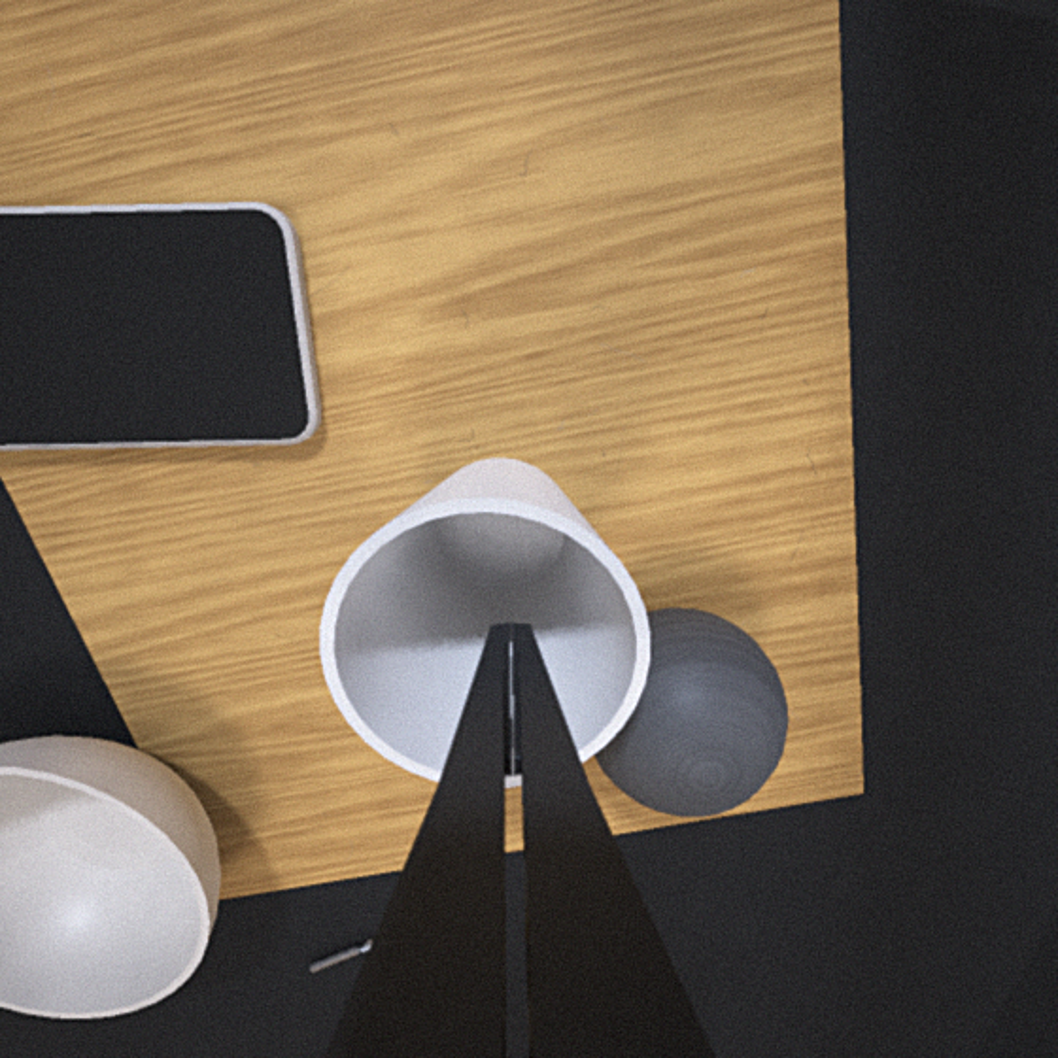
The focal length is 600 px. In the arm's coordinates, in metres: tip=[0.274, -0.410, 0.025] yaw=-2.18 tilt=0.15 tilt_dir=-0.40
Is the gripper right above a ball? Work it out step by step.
Ball: pixel (699, 718)
Where the gripper would land: (516, 512)
Error right in the image ≈ 0.052 m
Error up in the image ≈ -0.043 m
Image right, in the arm's axes = (cos(yaw), sin(yaw)) = (cos(-2.18), sin(-2.18)) = (-0.572, -0.820)
Image up, in the arm's axes = (-sin(yaw), cos(yaw)) = (0.820, -0.572)
Move = error right × image right + error up × image up = 0.052 × (-0.572, -0.820) + (-0.043) × (0.820, -0.572) = (-0.065, -0.018) m
New position = tip + move = (0.274, -0.410) + (-0.065, -0.018) = (0.209, -0.428) m
Length of the move = √((-0.065)² + (-0.018)²) = 0.067 m
Lined up (within 0.02 m)? 0.067 ≥ 0.02, so no
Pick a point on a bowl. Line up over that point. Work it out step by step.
Bowl: pixel (99, 877)
Where the gripper would land: (516, 512)
Error right in the image ≈ -0.182 m
Error up in the image ≈ -0.162 m
Image right, in the arm's axes = (cos(yaw), sin(yaw)) = (cos(-2.18), sin(-2.18)) = (-0.572, -0.820)
Image up, in the arm's axes = (-sin(yaw), cos(yaw)) = (0.820, -0.572)
Move = error right × image right + error up × image up = -0.182 × (-0.572, -0.820) + (-0.162) × (0.820, -0.572) = (-0.029, 0.242) m
New position = tip + move = (0.274, -0.410) + (-0.029, 0.242) = (0.245, -0.168) m
Length of the move = √((-0.029)² + 0.242²) = 0.244 m
Lined up before moving (within 0.02 m)? 0.244 ≥ 0.02, so no
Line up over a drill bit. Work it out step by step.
Drill bit: pixel (341, 955)
Where the gripper would land: (516, 512)
Error right in the image ≈ -0.085 m
Error up in the image ≈ -0.217 m
Image right, in the arm's axes = (cos(yaw), sin(yaw)) = (cos(-2.18), sin(-2.18)) = (-0.572, -0.820)
Image up, in the arm's axes = (-sin(yaw), cos(yaw)) = (0.820, -0.572)
Move = error right × image right + error up × image up = -0.085 × (-0.572, -0.820) + (-0.217) × (0.820, -0.572) = (-0.129, 0.194) m
New position = tip + move = (0.274, -0.410) + (-0.129, 0.194) = (0.145, -0.216) m
Length of the move = √((-0.129)² + 0.194²) = 0.233 m
Lined up before moving (within 0.02 m)? 0.233 ≥ 0.02, so no
